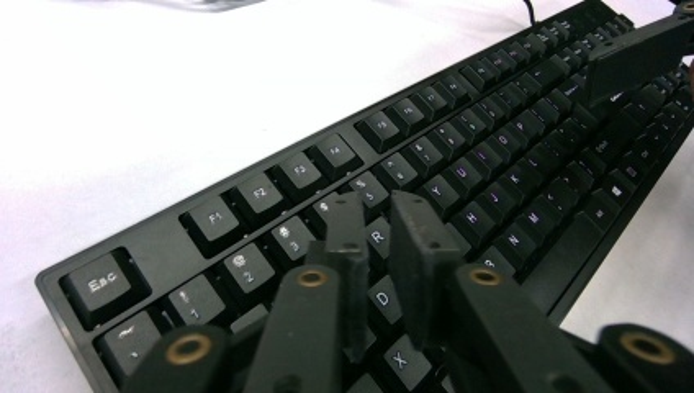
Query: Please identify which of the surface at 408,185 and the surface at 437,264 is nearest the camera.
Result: the surface at 437,264
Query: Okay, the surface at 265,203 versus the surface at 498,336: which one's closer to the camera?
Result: the surface at 498,336
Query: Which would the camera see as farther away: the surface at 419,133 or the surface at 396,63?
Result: the surface at 396,63
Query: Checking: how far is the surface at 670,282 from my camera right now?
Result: 19.4 centimeters
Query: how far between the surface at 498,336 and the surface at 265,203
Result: 9.6 centimeters
